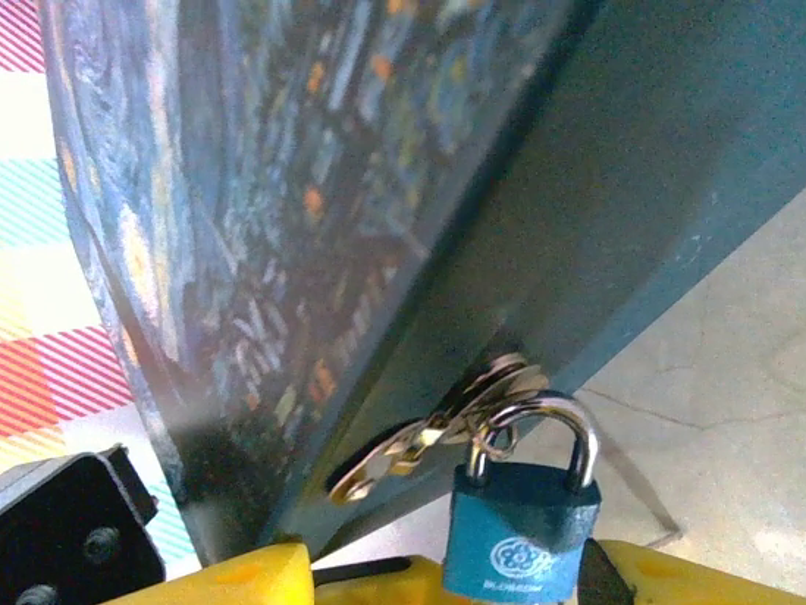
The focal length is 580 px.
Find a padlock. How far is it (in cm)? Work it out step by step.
Pixel: (523, 517)
Opposite edges: (453, 490), (598, 505)
Span in the image = √((598 - 453)² + (505 - 490)²) = 146 px
True span ≈ 2.2 cm
Distance = focal length × true span / span in the image = 580 × 2.2 / 146 = 8.7 cm
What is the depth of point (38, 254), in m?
0.57
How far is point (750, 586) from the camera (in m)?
0.07
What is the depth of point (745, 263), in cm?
9.6
